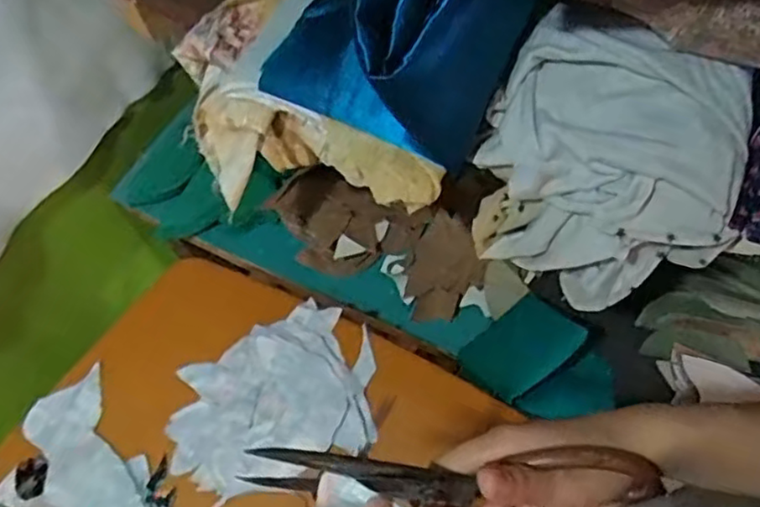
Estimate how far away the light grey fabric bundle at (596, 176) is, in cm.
49.8
